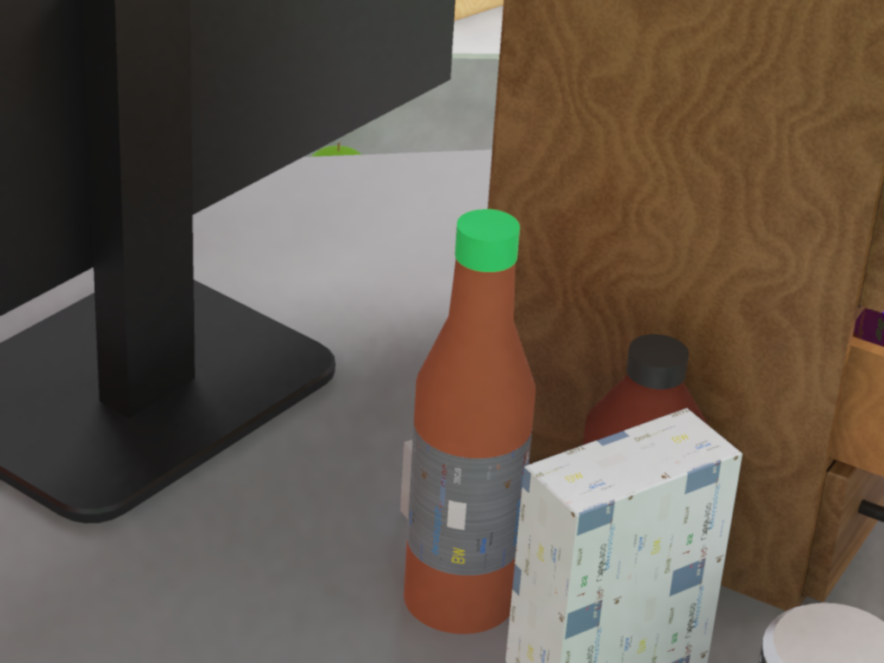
(1) Estimate the distance that separates the bottle at pixel (x=470, y=440) and pixel (x=230, y=570). Roughly is fine.
Solution: approximately 180 mm
(2) how far away is the bottle at pixel (x=470, y=440) from the camera in this shot
Roughly is fine.
Solution: approximately 1026 mm
(3) Any idea how far pixel (x=182, y=498) is from pixel (x=0, y=468)? Roughly is fine.
Solution: approximately 104 mm
(4) What's the camera's distance to pixel (x=196, y=267)? Roughly is fine.
Solution: approximately 1383 mm
